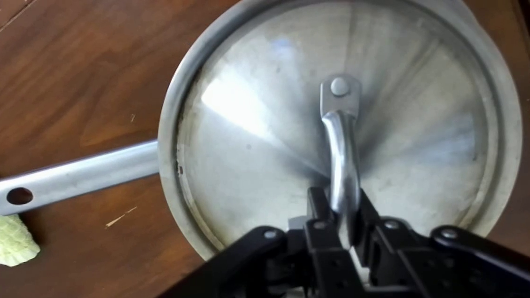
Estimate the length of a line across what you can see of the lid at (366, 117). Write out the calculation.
Physical size ≈ 18.5 cm
Edges: (159, 135), (518, 104)
Size in the image = √((518 − 159)² + (135 − 104)²) = 360 px
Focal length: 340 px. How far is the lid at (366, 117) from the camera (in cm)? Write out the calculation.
Distance from the camera = focal length × physical size ÷ size in the image = 340 × 18.5 ÷ 360 = 17.5 cm
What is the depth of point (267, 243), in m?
0.114
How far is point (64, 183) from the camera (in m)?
0.210
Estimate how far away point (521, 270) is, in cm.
10.0
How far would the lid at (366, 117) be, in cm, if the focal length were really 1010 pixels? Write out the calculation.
Distance from the camera = focal length × physical size ÷ size in the image = 1010 × 18.5 ÷ 360 = 51.9 cm
